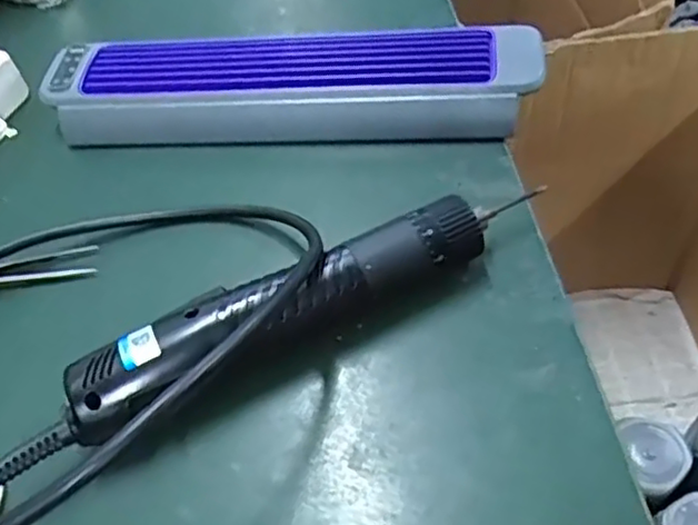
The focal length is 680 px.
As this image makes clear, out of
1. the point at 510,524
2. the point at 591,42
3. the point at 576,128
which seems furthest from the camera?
the point at 576,128

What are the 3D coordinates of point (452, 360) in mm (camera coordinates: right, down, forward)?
(47, 45, 310)

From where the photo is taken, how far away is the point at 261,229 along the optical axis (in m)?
0.370

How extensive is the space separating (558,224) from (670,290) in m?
0.279

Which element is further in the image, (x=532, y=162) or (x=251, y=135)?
(x=532, y=162)

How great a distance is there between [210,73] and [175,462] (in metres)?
0.230

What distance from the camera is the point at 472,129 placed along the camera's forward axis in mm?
387

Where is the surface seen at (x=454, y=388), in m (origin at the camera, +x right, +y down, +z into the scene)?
(0.047, 0.056, 0.304)

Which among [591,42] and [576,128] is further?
[576,128]

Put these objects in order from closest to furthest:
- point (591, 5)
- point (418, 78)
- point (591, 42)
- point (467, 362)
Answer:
point (467, 362) < point (418, 78) < point (591, 42) < point (591, 5)

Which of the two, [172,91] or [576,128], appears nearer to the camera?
[172,91]

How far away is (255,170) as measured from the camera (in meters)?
0.407

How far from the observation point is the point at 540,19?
1281 mm

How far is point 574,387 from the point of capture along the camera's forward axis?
29.5 centimetres

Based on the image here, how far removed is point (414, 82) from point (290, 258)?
4.87 inches

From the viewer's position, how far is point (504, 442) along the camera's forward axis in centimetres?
29.1

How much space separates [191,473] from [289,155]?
0.631ft

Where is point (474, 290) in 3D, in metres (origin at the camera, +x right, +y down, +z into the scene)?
(0.061, 0.014, 0.331)

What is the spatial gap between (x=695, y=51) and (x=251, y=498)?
74.2 cm

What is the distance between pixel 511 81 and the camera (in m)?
0.381

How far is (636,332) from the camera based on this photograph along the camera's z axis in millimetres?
1107

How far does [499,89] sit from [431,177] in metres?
0.061

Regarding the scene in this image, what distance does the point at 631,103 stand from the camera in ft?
2.815
